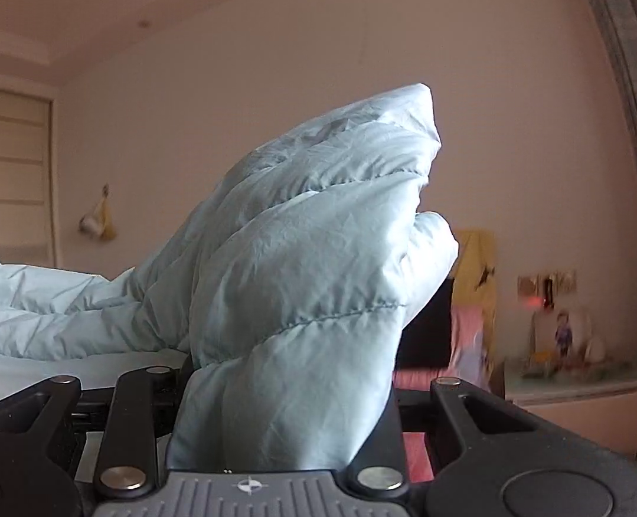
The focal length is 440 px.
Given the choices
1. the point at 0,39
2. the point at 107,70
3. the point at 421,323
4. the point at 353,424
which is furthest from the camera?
the point at 107,70

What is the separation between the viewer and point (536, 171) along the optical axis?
153.3 cm

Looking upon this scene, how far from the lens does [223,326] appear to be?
0.295 feet

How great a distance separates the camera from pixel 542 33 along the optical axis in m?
1.460

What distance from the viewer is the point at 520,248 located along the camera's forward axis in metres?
1.584

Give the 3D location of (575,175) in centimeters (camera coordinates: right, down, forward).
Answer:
(102.8, -32.0, 146.8)

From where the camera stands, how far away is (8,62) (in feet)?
6.598

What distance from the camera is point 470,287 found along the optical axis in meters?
1.593

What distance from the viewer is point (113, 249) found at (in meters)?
2.457

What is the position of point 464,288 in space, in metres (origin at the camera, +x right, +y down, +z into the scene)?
(0.565, 0.114, 1.595)

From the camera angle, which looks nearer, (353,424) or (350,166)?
(353,424)

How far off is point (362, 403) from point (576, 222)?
68.77 inches

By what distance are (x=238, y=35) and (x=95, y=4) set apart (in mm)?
879

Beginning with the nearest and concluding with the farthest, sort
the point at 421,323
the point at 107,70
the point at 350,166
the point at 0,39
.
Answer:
the point at 350,166 → the point at 421,323 → the point at 0,39 → the point at 107,70

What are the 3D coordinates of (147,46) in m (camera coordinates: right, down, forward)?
(-1.031, -1.332, 2.294)

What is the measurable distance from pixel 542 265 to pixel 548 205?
234 mm

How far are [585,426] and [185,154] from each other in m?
2.237

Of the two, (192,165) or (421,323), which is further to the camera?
(192,165)

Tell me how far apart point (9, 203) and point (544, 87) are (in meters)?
3.021

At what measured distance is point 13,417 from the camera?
68mm

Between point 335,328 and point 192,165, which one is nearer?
point 335,328

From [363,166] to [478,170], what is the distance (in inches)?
66.80

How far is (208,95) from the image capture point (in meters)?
2.130
